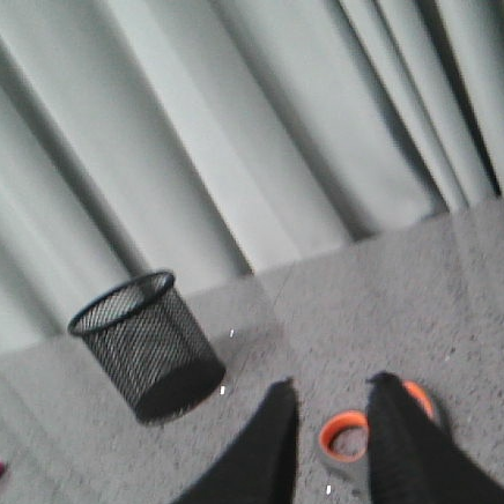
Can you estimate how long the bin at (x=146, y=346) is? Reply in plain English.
Estimated 12.4 centimeters.

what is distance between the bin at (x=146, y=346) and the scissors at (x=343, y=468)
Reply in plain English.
Around 20.8 centimeters, point to point.

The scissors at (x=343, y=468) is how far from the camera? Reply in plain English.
Approximately 30.8 centimeters.

